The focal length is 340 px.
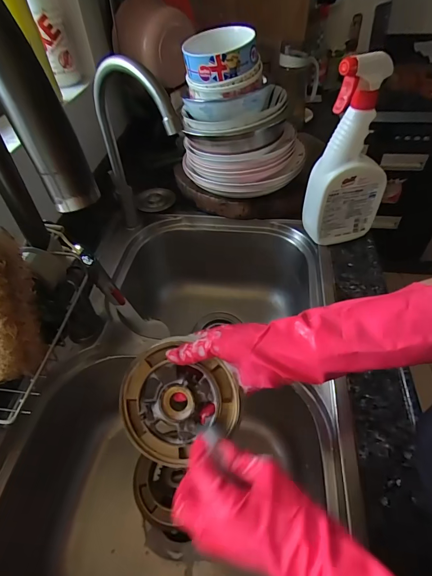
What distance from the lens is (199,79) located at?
1.670ft

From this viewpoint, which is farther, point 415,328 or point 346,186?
point 346,186

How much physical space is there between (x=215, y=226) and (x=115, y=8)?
47.0 cm

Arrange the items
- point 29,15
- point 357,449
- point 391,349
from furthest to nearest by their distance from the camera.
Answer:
1. point 29,15
2. point 357,449
3. point 391,349

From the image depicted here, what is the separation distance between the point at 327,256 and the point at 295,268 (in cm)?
6.5

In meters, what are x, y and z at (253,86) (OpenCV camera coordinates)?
(0.057, -0.309, 0.517)

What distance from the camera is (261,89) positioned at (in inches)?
20.73

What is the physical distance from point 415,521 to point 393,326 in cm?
18.8

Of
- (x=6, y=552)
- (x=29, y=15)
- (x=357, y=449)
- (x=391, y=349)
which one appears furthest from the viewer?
(x=29, y=15)

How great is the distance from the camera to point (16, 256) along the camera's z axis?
31.7 cm

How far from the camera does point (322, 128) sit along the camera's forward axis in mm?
1013

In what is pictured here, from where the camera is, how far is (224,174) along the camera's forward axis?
1.836 ft

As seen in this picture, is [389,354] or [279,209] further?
[279,209]

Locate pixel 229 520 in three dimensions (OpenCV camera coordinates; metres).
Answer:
(0.010, 0.174, 0.254)

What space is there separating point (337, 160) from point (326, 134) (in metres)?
0.628

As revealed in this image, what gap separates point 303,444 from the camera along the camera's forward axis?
1.523 feet

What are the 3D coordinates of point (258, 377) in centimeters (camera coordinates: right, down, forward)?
(4.2, 8.8, 33.2)

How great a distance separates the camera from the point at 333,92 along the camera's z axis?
43.77 inches

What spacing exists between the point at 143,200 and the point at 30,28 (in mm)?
301

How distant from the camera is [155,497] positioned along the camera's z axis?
1.649 ft

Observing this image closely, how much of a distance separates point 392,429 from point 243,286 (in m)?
0.409

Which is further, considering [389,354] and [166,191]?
[166,191]

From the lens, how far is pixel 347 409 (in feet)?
1.291
